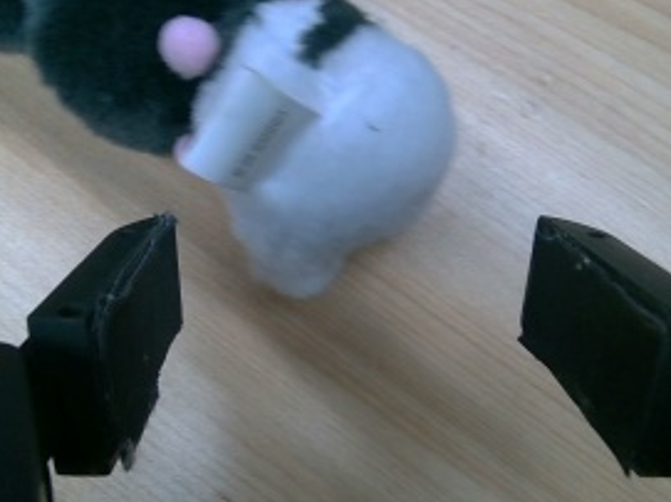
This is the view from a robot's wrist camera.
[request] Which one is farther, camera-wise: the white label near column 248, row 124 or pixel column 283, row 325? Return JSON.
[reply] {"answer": "pixel column 283, row 325"}
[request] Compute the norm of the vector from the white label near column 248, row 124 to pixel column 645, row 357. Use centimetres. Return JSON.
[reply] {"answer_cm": 6.3}
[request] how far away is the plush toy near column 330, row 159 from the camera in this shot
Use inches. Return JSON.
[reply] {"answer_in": 3.5}
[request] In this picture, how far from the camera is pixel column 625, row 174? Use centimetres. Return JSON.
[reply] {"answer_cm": 14.5}
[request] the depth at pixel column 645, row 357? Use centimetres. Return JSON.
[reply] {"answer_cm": 7.1}
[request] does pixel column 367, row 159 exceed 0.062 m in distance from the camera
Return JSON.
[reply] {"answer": true}
